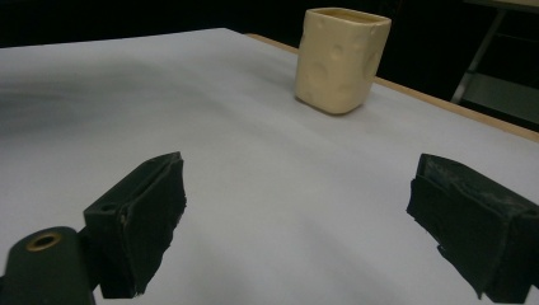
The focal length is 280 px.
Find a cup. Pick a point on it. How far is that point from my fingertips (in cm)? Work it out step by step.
Where the fingertips would meet: at (290, 168), depth ≈ 11.2 cm
Cup: at (342, 59), depth ≈ 30.4 cm
Forward = object depth − fingertip depth = 30.4 − 11.2 = 19.2 cm
Right of the fingertips ≈ 7.2 cm
Down from the fingertips ≈ -10.9 cm
Total distance = √(forward² + right² + down²) = √(19.2² + 7.2² + (-10.9)²) = 23.2 cm
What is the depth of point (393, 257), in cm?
18.7
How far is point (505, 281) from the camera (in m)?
0.062
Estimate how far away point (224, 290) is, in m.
0.158
